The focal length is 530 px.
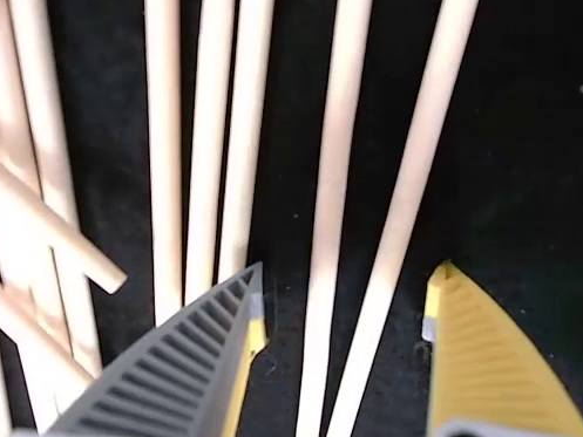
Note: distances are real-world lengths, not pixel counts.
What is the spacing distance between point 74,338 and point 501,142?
0.374ft

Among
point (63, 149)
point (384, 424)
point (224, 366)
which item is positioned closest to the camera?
point (224, 366)

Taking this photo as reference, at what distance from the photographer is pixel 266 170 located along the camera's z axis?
117mm

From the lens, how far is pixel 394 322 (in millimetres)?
131

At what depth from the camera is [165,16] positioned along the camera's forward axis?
0.337 ft

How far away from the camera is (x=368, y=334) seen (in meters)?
0.132

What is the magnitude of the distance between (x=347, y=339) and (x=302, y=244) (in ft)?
0.095

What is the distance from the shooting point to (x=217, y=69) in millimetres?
107

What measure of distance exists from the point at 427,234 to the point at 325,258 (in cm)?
2.4

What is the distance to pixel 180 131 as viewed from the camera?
115 mm

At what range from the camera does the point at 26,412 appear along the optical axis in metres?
0.156

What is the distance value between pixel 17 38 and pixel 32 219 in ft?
0.128

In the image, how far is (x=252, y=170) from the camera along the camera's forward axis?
11.7 cm

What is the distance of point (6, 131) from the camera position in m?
0.117

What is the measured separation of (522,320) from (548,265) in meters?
0.016

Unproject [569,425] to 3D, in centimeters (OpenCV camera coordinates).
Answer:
(4.1, 3.0, 7.9)

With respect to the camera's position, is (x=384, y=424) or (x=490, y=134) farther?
(x=384, y=424)

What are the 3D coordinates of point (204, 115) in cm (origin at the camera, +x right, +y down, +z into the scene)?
(-1.8, -2.2, 11.1)

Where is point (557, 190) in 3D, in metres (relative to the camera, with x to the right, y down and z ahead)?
(0.057, -0.006, 0.113)

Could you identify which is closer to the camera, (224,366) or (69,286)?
(224,366)

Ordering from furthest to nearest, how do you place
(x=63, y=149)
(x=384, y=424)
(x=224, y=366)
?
(x=384, y=424)
(x=63, y=149)
(x=224, y=366)

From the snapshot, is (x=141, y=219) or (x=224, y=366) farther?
(x=141, y=219)

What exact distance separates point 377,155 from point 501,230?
0.108 ft
